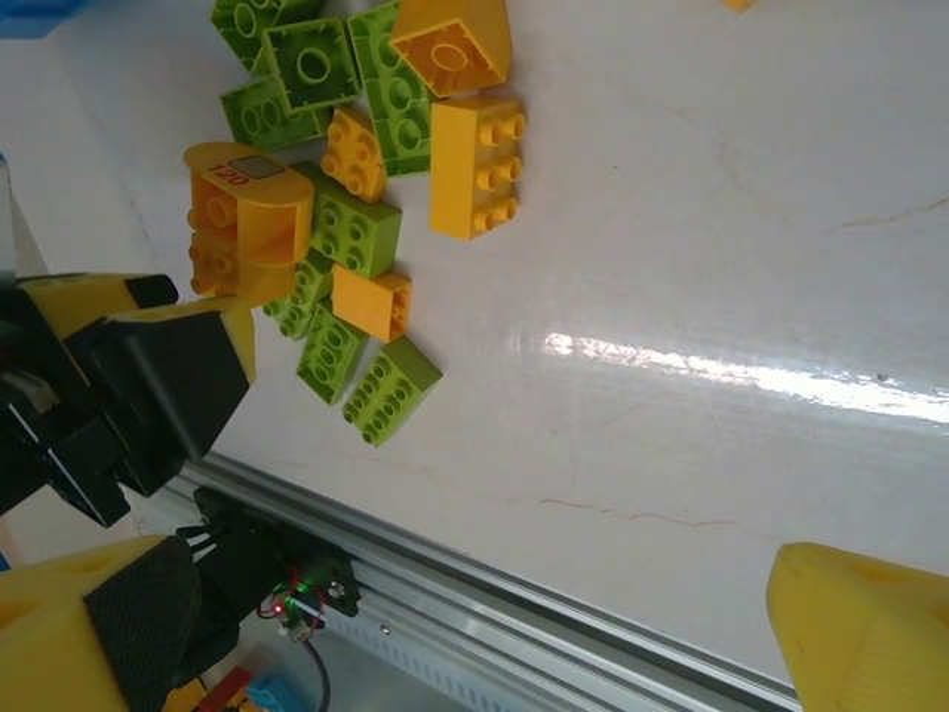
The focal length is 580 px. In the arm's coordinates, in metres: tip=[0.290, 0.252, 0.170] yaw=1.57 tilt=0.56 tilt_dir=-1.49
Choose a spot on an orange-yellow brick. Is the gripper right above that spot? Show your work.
Orange-yellow brick: at (374, 304)
Where the gripper would land: (711, 270)
Offset right in the image ≈ -0.150 m
Offset up in the image ≈ -0.045 m
Image right, in the arm's axes = (cos(yaw), sin(yaw)) = (cos(1.57), sin(1.57)) = (0.001, 1.000)
Image up, in the arm's axes = (-sin(yaw), cos(yaw)) = (-1.000, 0.001)
Move = offset right × image right + offset up × image up = -0.150 × (0.001, 1.000) + (-0.045) × (-1.000, 0.001) = (0.045, -0.150) m
New position = tip + move = (0.290, 0.252) + (0.045, -0.150) = (0.335, 0.102) m
Length of the move = √(0.045² + (-0.150)²) = 0.157 m
Lined up (within 0.02 m)? 0.157 ≥ 0.02, so no
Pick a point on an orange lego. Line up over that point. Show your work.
Orange lego: at (476, 129)
Where the gripper would land: (711, 270)
Offset right in the image ≈ -0.080 m
Offset up in the image ≈ 0.045 m
Image right, in the arm's axes = (cos(yaw), sin(yaw)) = (cos(1.57), sin(1.57)) = (0.001, 1.000)
Image up, in the arm's axes = (-sin(yaw), cos(yaw)) = (-1.000, 0.001)
Move = offset right × image right + offset up × image up = -0.080 × (0.001, 1.000) + 0.045 × (-1.000, 0.001) = (-0.045, -0.080) m
New position = tip + move = (0.290, 0.252) + (-0.045, -0.080) = (0.245, 0.172) m
Length of the move = √((-0.045)² + (-0.080)²) = 0.092 m
Lined up before the move (within 0.02 m)? 0.092 ≥ 0.02, so no
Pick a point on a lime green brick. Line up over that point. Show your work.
Lime green brick: at (401, 377)
Where the gripper would land: (711, 270)
Offset right in the image ≈ -0.134 m
Offset up in the image ≈ -0.081 m
Image right, in the arm's axes = (cos(yaw), sin(yaw)) = (cos(1.57), sin(1.57)) = (0.001, 1.000)
Image up, in the arm's axes = (-sin(yaw), cos(yaw)) = (-1.000, 0.001)
Move = offset right × image right + offset up × image up = -0.134 × (0.001, 1.000) + (-0.081) × (-1.000, 0.001) = (0.081, -0.134) m
New position = tip + move = (0.290, 0.252) + (0.081, -0.134) = (0.371, 0.118) m
Length of the move = √(0.081² + (-0.134)²) = 0.157 m
Lined up before the move (within 0.02 m)? 0.157 ≥ 0.02, so no
